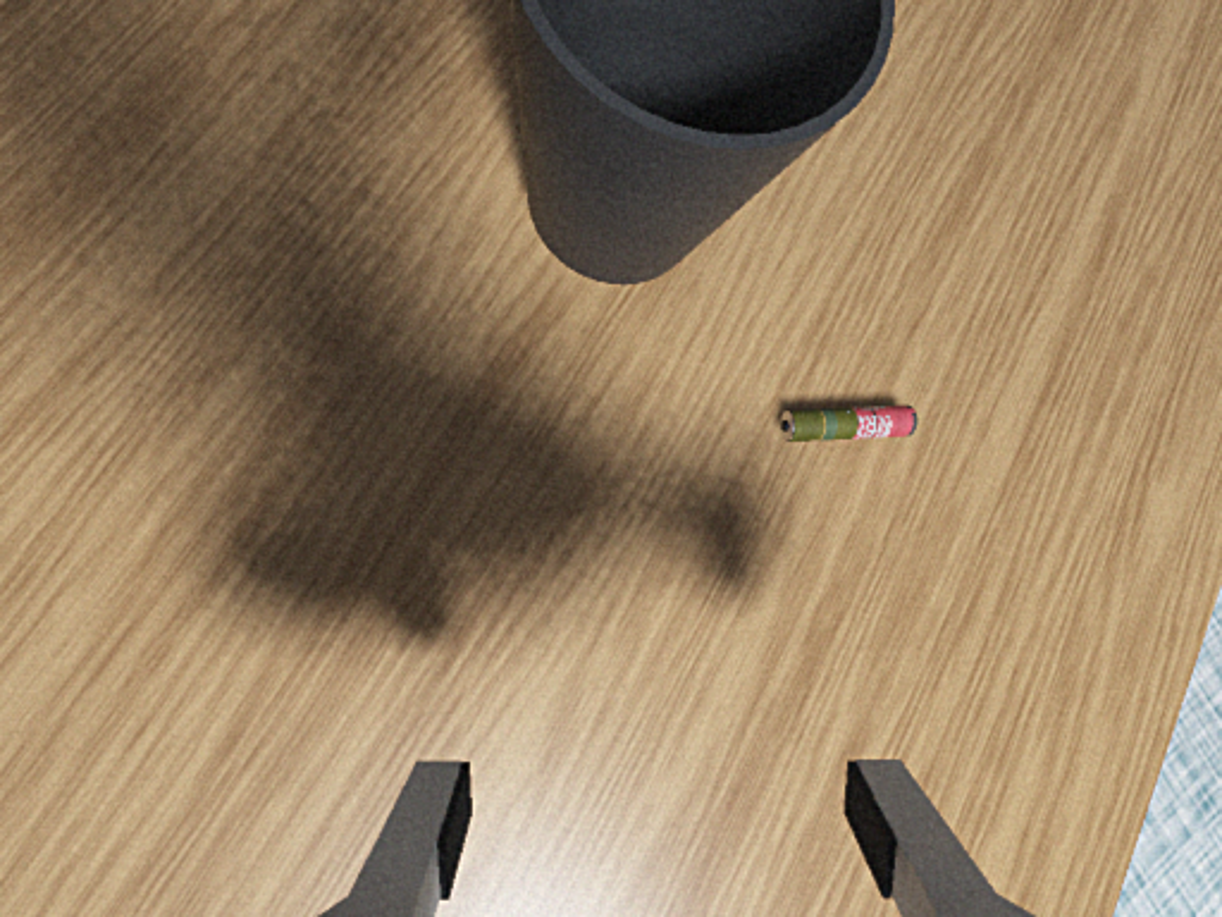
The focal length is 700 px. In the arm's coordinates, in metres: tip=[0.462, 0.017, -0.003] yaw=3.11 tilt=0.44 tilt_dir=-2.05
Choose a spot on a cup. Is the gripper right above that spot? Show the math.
Cup: at (686, 72)
Where the gripper would land: (605, 730)
Gap right in the image: about 0.018 m
Gap up in the image: about 0.192 m
Image right, in the arm's axes = (cos(yaw), sin(yaw)) = (cos(3.11), sin(3.11)) = (-1.000, 0.032)
Image up, in the arm's axes = (-sin(yaw), cos(yaw)) = (-0.032, -1.000)
Move = gap right * image right + gap up * image up = 0.018 * (-1.000, 0.032) + 0.192 * (-0.032, -1.000) = (-0.024, -0.191) m
New position = tip + move = (0.462, 0.017) + (-0.024, -0.191) = (0.438, -0.174) m
Distance to move = sqrt((-0.024)^2 + (-0.191)^2) = 0.193 m
Lined up (within 0.02 m)? 0.193 >= 0.02, so no
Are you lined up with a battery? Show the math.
Battery: at (848, 423)
Where the gripper would land: (605, 730)
Gap right in the image: about 0.077 m
Gap up in the image: about 0.091 m
Image right, in the arm's axes = (cos(yaw), sin(yaw)) = (cos(3.11), sin(3.11)) = (-1.000, 0.032)
Image up, in the arm's axes = (-sin(yaw), cos(yaw)) = (-0.032, -1.000)
Move = gap right * image right + gap up * image up = 0.077 * (-1.000, 0.032) + 0.091 * (-0.032, -1.000) = (-0.080, -0.089) m
New position = tip + move = (0.462, 0.017) + (-0.080, -0.089) = (0.382, -0.072) m
Distance to move = sqrt((-0.080)^2 + (-0.089)^2) = 0.120 m
Lined up (within 0.02 m)? 0.120 >= 0.02, so no
